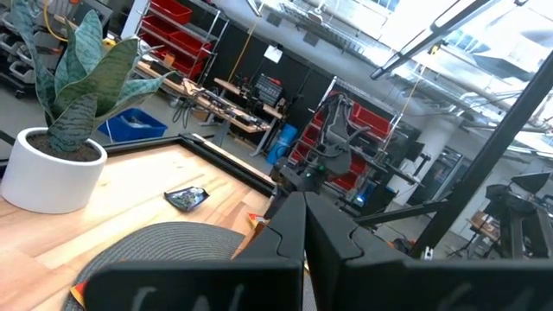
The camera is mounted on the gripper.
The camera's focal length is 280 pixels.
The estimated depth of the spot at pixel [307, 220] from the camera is 85 mm.
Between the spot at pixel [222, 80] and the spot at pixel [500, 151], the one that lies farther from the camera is the spot at pixel [222, 80].
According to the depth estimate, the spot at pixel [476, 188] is 692 mm from the camera.
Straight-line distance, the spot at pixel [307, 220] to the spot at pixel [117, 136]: 2817 mm.
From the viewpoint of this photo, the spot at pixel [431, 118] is 4573 mm away.
